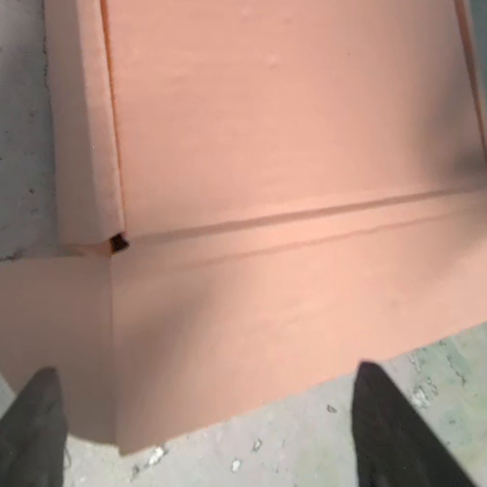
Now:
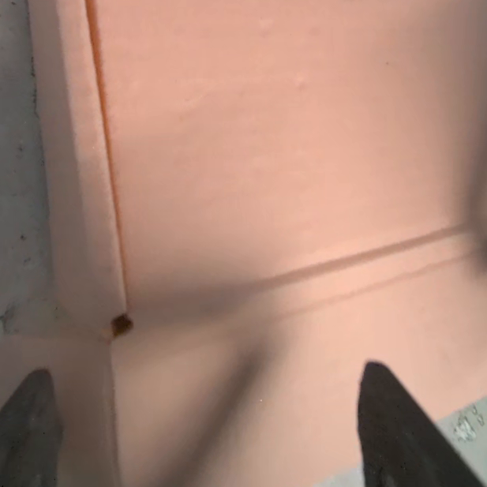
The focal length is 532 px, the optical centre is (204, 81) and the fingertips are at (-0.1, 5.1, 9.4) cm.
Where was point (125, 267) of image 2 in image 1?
[123, 197]
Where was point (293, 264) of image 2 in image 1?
[262, 211]
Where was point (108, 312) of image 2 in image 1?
[108, 231]
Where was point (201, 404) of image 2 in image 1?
[182, 319]
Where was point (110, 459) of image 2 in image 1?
[108, 354]
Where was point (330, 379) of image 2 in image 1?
[290, 312]
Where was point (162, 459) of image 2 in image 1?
[148, 361]
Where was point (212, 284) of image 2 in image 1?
[193, 220]
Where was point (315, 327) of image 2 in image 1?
[279, 266]
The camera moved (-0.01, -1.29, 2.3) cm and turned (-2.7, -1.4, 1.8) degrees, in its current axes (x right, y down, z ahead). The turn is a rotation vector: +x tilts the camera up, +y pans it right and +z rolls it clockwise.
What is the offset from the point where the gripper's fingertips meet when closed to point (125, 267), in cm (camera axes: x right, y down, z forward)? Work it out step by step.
In image 1: (123, 197)
Lens distortion: small
Without the rotation = (123, 197) rotated by (2.7, 1.4, -1.8) degrees = (140, 173)
Shift in y = 173 - 267 = -94 px
Pixels from centre = 173 - 81 = 92 px
Depth = (focal length * move down - pixels from centre * move ahead) / shift = (532 * (-1.29) - 92 * 2.3) / (-94) = (-686.28 - 211.6) / (-94) = -897.88 / (-94) = 9.6 cm
Right of the camera ~ -1.4 cm
Down from the camera ~ 3.1 cm
From the fingertips = (right, down, depth) - fingertips = (-1.4, 3.1, 9.6) - (-0.1, 5.1, 9.4) = (-1.3, -2.0, 0.2) cm
Between the fingers? maybe
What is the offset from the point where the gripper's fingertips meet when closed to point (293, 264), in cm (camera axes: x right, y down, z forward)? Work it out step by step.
In image 1: (262, 211)
Lens distortion: small
Without the rotation = (262, 211) rotated by (2.7, 1.4, -1.8) degrees = (278, 183)
Shift in y = 183 - 264 = -81 px
Pixels from centre = 183 - 81 = 102 px
Depth = (focal length * move down - pixels from centre * move ahead) / shift = (532 * (-1.29) - 102 * 2.3) / (-81) = (-686.28 - 234.6) / (-81) = -920.88 / (-81) = 11.4 cm
Right of the camera ~ 1.9 cm
Down from the camera ~ 3.6 cm
From the fingertips = (right, down, depth) - fingertips = (1.9, 3.6, 11.4) - (-0.1, 5.1, 9.4) = (2.0, -1.5, 2.0) cm
Between the fingers? no
